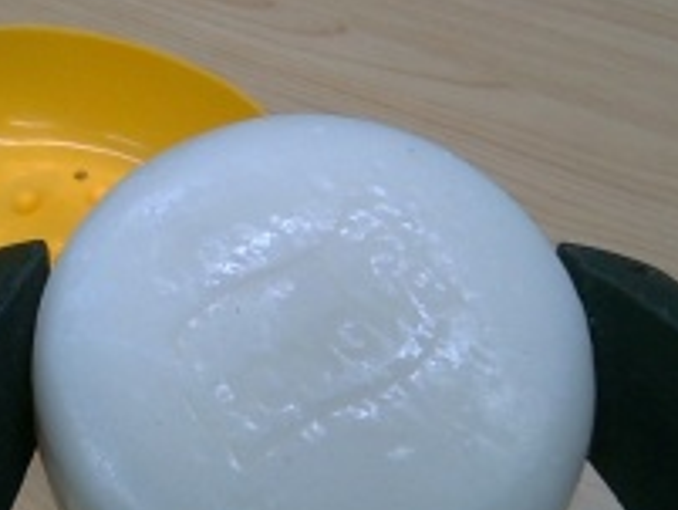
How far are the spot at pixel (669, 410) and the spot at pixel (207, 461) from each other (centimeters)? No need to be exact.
My estimate is 5 centimeters.
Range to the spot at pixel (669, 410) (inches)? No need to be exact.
It's about 3 inches away.
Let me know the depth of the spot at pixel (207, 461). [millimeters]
About 70 millimeters from the camera.
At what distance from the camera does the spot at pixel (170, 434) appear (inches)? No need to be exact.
Looks like 3 inches.
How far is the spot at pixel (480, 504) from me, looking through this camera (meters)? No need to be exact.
It's roughly 0.07 meters from the lens.
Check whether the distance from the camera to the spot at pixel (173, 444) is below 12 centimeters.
yes
